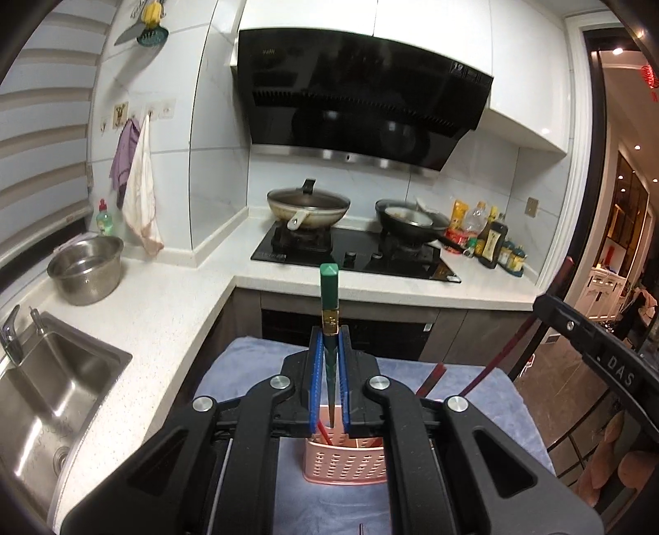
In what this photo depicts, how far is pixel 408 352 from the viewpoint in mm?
884

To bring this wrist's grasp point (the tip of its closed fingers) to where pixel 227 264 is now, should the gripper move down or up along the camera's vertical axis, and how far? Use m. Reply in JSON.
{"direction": "up", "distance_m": 0.043}

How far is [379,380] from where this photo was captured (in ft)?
0.245

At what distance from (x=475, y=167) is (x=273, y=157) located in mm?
1045

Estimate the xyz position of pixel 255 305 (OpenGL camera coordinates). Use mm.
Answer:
(-237, -124, -777)

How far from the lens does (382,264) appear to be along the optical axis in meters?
0.898

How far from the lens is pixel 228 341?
747 millimetres

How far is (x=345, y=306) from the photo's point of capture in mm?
777

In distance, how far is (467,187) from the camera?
1165 millimetres

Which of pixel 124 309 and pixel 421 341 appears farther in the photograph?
pixel 421 341

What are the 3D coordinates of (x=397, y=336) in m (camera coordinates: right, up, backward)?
(0.236, -0.242, -0.844)

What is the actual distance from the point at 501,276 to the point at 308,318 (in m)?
0.897

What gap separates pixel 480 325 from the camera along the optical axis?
0.836 m

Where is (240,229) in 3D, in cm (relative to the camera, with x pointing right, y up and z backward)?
(-38.9, 16.2, -104.7)

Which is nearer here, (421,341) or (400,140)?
(421,341)

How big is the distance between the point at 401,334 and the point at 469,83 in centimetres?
93.5

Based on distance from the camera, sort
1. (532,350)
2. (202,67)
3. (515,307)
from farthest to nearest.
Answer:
(532,350), (515,307), (202,67)

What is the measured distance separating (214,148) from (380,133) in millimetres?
658

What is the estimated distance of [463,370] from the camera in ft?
1.717

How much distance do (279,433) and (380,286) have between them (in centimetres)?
72.6

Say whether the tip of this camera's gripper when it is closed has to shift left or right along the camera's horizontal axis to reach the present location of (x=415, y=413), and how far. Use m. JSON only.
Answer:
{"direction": "right", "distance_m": 0.024}

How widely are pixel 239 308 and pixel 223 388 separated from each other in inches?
15.01

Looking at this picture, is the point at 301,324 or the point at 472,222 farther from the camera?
the point at 472,222

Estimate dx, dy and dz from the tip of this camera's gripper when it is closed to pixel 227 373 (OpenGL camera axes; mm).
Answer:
(-212, -186, -333)

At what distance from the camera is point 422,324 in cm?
82.2

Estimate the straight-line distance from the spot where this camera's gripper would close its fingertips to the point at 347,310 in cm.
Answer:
66.7

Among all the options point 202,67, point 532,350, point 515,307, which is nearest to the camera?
point 202,67
